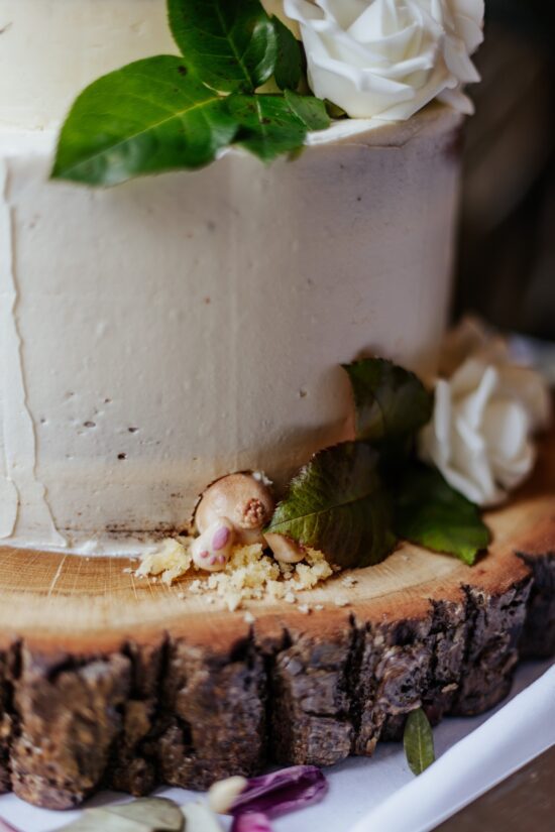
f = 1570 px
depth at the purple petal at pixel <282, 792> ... 492 millimetres.
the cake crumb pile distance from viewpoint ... 499 millimetres.
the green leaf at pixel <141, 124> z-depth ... 464 millimetres.
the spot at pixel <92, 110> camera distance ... 464 millimetres.
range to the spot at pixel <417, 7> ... 496 millimetres.
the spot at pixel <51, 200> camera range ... 470 millimetres.
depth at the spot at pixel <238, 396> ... 504 millimetres.
